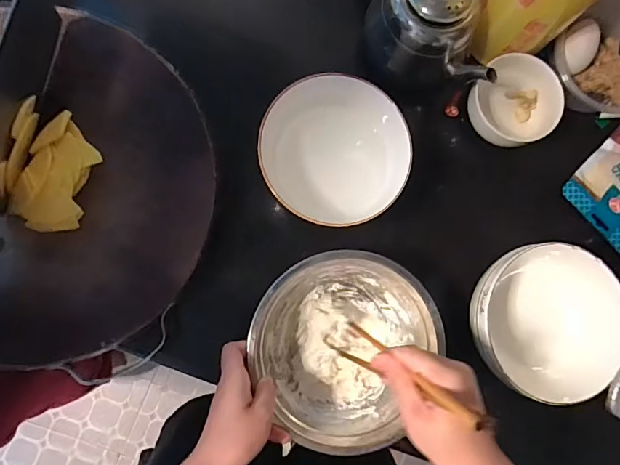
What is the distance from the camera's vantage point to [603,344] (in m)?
0.456

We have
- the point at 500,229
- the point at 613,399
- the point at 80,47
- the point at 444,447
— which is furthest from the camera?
the point at 500,229

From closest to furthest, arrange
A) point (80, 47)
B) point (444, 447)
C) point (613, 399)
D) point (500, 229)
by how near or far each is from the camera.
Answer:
point (444, 447) → point (613, 399) → point (80, 47) → point (500, 229)

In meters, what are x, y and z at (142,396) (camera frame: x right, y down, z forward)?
(-0.435, 0.429, 1.209)

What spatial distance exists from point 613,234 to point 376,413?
360 millimetres

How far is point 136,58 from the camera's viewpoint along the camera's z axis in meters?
0.488

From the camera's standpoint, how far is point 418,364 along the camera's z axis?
0.350 metres

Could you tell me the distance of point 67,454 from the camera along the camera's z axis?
1181 mm

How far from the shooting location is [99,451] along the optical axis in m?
1.183

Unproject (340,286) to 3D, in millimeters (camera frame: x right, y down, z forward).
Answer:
(35, 62, 516)

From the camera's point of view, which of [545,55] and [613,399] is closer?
[613,399]

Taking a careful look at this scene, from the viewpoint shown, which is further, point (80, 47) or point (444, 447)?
point (80, 47)

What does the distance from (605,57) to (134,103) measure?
54.6cm

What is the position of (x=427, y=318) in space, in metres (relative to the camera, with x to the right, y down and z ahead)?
(0.122, 0.089, 0.463)

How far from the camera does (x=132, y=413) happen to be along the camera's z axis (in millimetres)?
1196

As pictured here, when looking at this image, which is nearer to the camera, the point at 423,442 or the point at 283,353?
the point at 423,442

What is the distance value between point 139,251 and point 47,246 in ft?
0.291

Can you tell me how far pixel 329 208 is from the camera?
0.502 meters

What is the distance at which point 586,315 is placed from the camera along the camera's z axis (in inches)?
18.35

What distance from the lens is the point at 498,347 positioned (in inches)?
19.69

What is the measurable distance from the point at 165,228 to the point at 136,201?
4.2 centimetres

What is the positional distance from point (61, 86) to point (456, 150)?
0.468 meters

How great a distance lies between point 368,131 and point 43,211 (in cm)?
33.1
